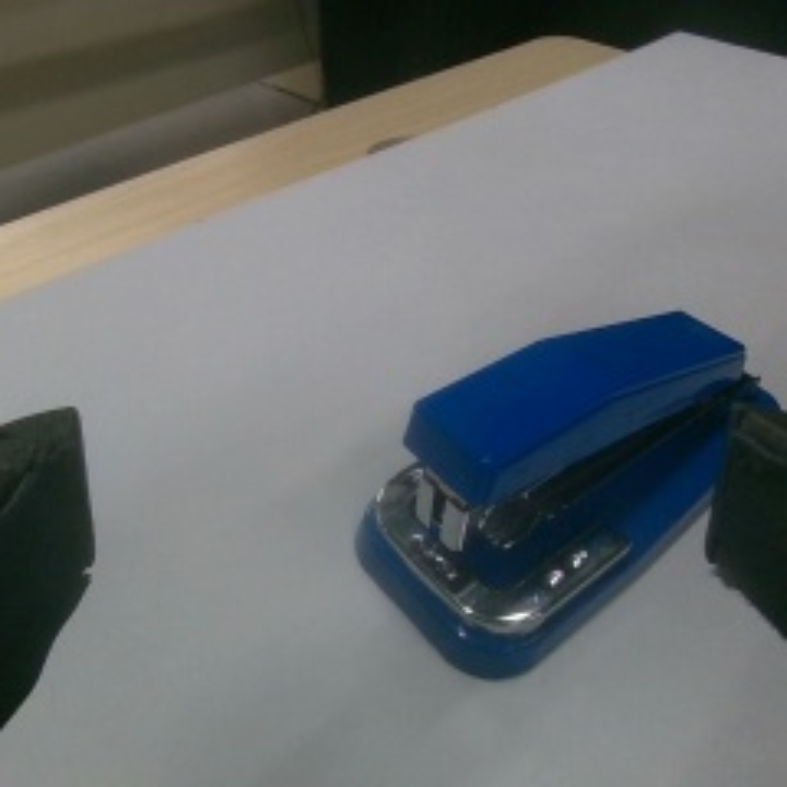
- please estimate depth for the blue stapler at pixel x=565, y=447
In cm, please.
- 15.3 centimeters
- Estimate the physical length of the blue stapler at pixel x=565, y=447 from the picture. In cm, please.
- 11.4 centimeters
